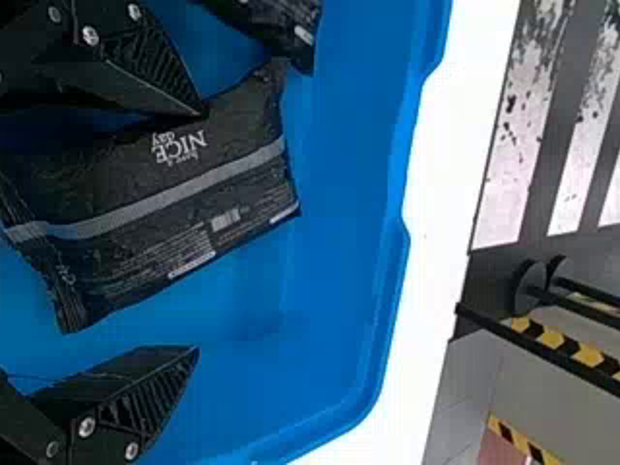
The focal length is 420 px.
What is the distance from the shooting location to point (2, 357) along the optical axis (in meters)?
0.196

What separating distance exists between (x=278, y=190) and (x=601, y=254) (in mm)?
3328

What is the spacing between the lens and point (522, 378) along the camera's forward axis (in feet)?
7.259

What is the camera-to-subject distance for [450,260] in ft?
1.259

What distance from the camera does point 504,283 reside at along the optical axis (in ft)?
6.834

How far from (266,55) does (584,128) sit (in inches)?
96.10

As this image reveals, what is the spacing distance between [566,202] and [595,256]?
83.0 cm

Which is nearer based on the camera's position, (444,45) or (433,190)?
(444,45)

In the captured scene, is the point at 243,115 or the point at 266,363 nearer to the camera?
the point at 243,115

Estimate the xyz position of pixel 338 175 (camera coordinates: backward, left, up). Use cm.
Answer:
(-23.5, -1.6, 3.2)

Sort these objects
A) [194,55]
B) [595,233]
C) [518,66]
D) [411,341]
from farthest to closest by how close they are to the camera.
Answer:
[595,233]
[518,66]
[411,341]
[194,55]

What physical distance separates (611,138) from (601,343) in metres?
1.230

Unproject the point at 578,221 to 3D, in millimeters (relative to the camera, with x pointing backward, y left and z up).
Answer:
(-2399, -1632, 65)

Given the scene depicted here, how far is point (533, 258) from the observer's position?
86.33 inches

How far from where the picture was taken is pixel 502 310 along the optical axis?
7.081 ft

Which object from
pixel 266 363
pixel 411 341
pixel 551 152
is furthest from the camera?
pixel 551 152

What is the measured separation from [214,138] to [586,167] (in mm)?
2638

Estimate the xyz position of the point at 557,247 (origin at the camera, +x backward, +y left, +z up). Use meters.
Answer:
(-2.334, -1.453, -0.086)

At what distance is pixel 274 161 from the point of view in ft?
0.742

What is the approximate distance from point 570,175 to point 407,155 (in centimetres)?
240.5

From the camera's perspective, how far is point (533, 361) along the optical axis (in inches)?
84.77

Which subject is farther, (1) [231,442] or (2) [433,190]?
(2) [433,190]

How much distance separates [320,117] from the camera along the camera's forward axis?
0.785ft
